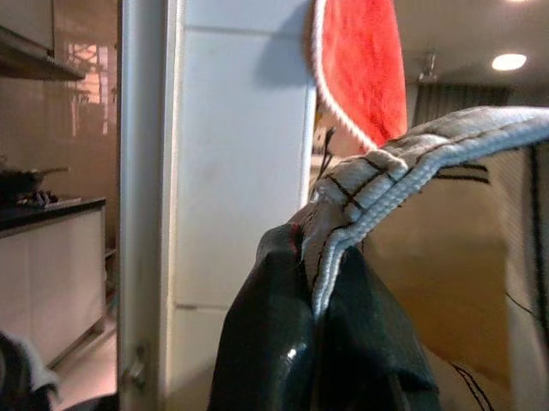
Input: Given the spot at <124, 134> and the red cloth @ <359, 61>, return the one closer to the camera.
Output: The spot at <124, 134>
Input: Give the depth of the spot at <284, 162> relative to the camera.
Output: 36.7 centimetres
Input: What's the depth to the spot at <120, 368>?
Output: 42.2 centimetres
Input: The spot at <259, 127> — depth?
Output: 36.0 centimetres
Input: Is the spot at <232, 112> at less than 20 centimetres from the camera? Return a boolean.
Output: False
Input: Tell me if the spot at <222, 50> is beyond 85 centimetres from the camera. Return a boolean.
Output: False
